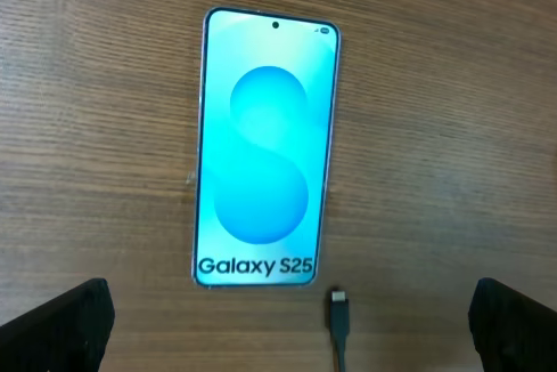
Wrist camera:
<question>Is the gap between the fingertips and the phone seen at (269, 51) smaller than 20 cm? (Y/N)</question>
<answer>Y</answer>
